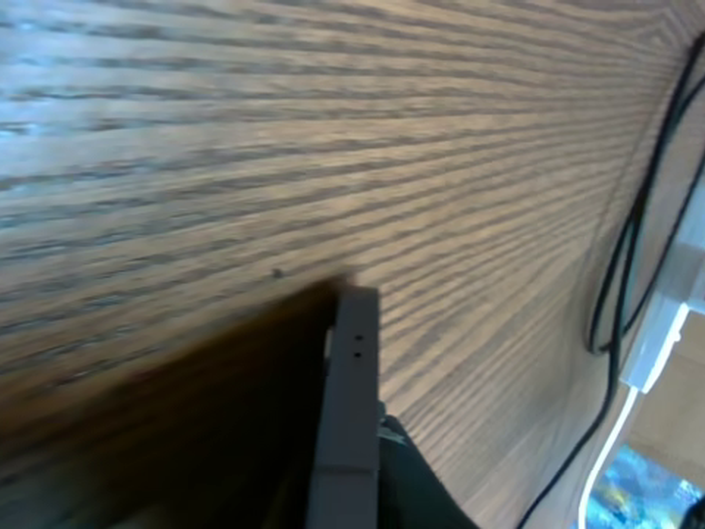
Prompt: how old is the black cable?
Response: Can't tell the cable's age from a photo.

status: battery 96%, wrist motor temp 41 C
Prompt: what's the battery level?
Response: Battery is at 96%.

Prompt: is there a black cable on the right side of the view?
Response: Yes, a black cable runs down the right side.

Prompt: What's the distance from my viewpoint to the point at (695, 279)? (in m) Just the number.
Response: 0.393

Prompt: What margin of depth does the point at (489, 348) have over the point at (395, 506)? (in m) Just the number.
Response: 0.113

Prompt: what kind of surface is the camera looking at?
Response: brown wood-grain surface

